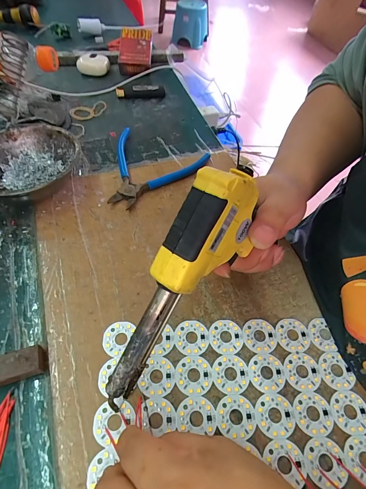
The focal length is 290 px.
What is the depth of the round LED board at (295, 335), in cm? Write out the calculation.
Opposite edges: (276, 336), (309, 336)
Physical size ≈ 3.0 cm
Apparent size = 309 - 276 = 33 px
Depth = focal length * physical size / apparent size = 290 * 3.0 / 33 = 26.4 cm
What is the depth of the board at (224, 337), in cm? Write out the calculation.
Opposite edges: (209, 337), (242, 337)
Physical size ≈ 3.0 cm
Apparent size = 242 - 209 = 33 px
Depth = focal length * physical size / apparent size = 290 * 3.0 / 33 = 26.4 cm
